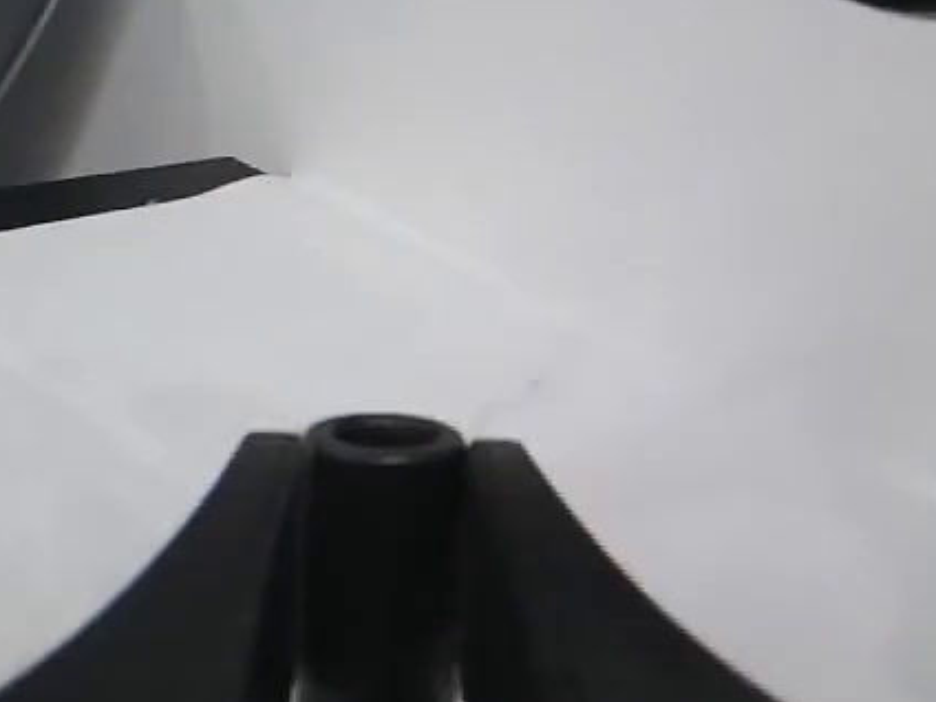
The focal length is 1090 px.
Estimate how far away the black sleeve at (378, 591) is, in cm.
11.0
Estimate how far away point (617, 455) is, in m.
0.584
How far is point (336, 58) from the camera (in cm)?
85.8
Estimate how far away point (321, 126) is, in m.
0.878
